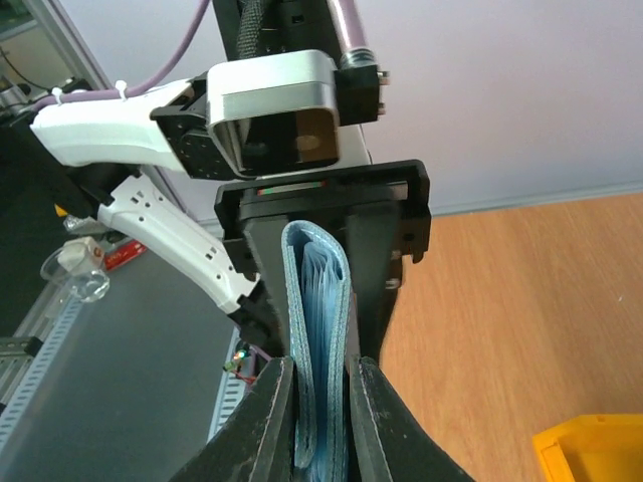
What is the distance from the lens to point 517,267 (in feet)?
1.960

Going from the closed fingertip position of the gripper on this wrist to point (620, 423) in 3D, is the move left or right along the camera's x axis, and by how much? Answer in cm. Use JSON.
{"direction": "right", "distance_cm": 28.5}

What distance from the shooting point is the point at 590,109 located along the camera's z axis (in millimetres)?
620

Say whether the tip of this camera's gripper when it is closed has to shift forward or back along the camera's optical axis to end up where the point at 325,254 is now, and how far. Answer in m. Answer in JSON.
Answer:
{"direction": "forward", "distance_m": 0.020}

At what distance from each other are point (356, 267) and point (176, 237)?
349 millimetres

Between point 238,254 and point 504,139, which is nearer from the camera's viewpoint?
point 238,254

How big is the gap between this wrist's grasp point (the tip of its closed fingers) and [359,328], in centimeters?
5.4

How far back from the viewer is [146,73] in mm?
611

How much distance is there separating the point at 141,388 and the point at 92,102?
44.3 cm

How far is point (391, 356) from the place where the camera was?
54.8 centimetres

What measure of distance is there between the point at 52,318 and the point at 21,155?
0.496 m

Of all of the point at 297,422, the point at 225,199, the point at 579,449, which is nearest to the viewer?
the point at 297,422

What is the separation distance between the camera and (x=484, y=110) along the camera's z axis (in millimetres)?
632

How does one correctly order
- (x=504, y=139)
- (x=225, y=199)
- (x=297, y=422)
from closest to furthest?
(x=297, y=422) → (x=225, y=199) → (x=504, y=139)

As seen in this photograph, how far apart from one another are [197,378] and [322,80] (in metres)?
0.567

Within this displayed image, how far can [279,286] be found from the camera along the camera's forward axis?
0.512 ft

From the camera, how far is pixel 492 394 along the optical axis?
48.3 centimetres

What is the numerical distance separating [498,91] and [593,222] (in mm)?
256

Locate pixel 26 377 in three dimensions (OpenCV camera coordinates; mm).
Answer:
(-502, 239, 671)

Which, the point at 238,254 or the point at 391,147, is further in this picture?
the point at 391,147

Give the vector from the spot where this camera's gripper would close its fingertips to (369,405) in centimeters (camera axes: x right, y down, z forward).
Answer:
(0.8, -0.6, -2.9)

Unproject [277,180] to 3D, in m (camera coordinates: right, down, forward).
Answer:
(-0.019, -0.027, 0.184)

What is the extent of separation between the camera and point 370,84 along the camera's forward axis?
13.6 centimetres

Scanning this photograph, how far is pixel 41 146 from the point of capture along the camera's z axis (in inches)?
14.69

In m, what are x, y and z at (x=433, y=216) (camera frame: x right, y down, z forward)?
(0.213, -0.040, 0.734)

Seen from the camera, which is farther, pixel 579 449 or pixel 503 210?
pixel 503 210

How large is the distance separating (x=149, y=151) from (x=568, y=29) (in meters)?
0.574
